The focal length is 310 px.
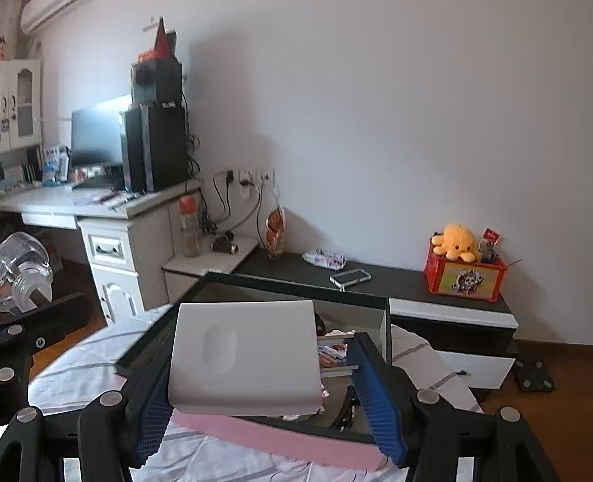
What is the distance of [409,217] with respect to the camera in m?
1.268

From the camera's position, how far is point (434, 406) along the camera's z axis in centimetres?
6.8

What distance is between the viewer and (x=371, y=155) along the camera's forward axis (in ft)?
4.016

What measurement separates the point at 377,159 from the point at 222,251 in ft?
2.533

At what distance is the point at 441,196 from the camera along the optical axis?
120.6cm

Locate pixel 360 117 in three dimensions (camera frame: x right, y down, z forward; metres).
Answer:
(0.271, -0.509, 1.182)

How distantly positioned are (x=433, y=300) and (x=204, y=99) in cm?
131.8

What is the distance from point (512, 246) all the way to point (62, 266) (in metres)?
2.983

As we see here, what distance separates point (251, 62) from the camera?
1.194 metres

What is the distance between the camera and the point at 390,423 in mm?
67

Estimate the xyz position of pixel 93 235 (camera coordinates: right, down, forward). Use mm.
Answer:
(-787, -34, 1016)

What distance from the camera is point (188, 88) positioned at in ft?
4.231

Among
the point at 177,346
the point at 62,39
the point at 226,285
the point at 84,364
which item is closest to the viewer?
the point at 177,346

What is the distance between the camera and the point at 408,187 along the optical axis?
122.8cm

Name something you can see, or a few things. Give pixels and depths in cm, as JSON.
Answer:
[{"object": "yellow plush", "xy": [455, 241], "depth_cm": 107.1}, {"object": "white rounded box", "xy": [243, 358], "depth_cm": 8.9}, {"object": "low black-topped cabinet", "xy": [447, 303], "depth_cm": 106.7}, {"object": "desk", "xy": [74, 206], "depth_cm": 102.5}, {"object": "bottle", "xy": [14, 273], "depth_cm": 12.8}, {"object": "phone", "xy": [350, 276], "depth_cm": 123.0}]

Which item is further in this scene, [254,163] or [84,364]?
[254,163]

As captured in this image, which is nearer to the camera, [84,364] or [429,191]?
[84,364]

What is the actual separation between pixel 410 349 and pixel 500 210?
111.5 cm
